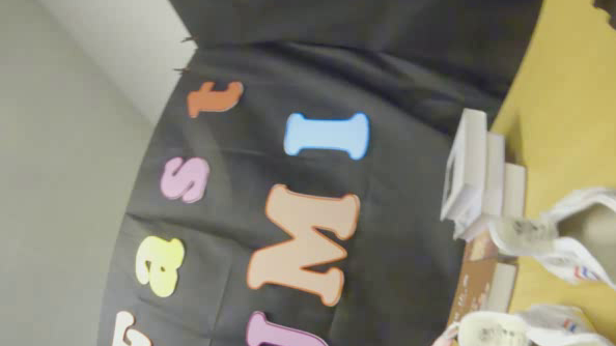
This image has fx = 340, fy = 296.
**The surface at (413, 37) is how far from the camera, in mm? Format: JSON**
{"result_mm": 1029}

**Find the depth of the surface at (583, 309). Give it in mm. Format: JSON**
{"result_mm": 241}

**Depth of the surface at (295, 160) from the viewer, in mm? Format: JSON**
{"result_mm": 1184}

